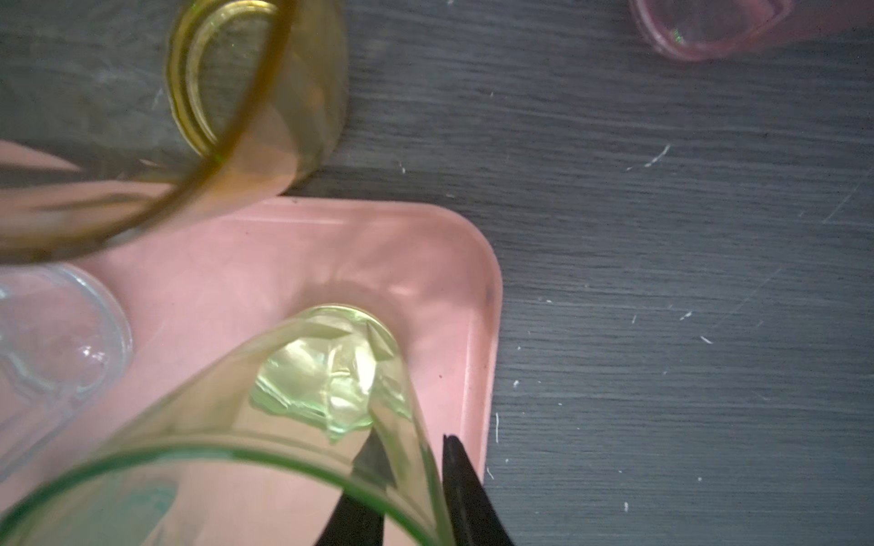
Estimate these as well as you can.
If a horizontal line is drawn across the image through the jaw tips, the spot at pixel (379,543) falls below it.
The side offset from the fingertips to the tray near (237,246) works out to 7 cm left.
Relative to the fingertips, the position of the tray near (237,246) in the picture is higher.
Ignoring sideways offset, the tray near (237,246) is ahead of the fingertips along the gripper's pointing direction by 6 cm.
